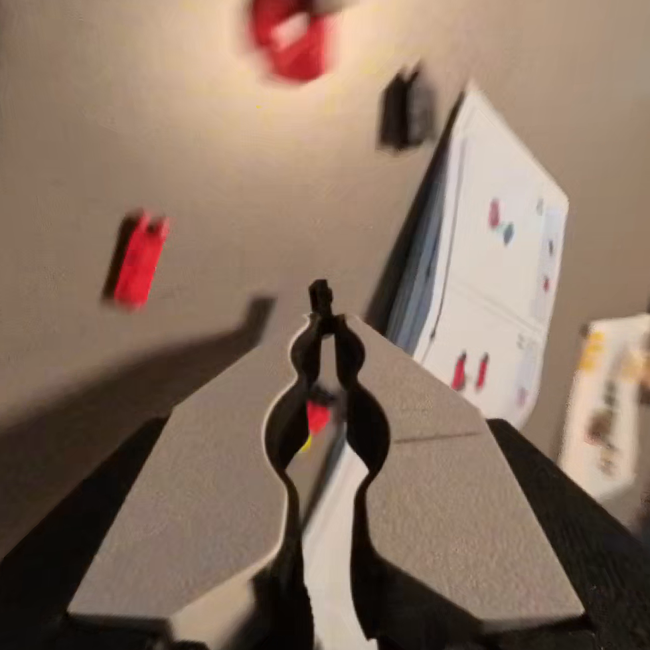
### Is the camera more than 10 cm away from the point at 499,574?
no

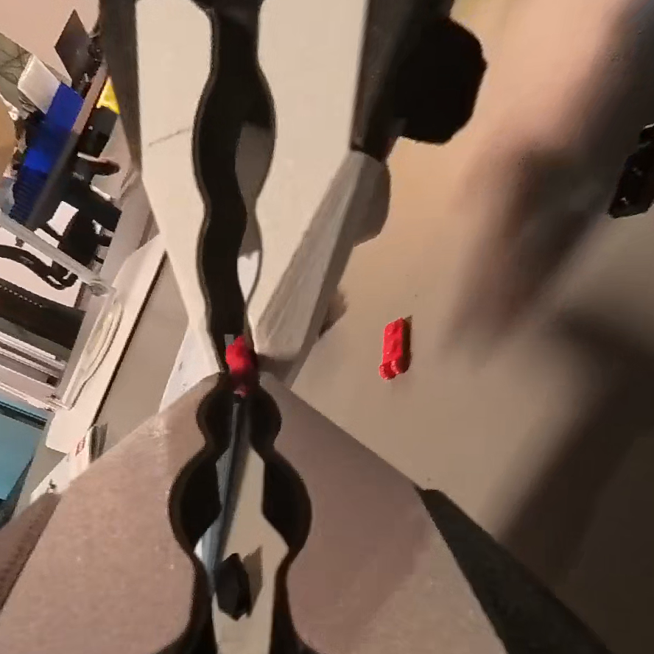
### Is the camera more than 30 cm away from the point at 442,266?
no

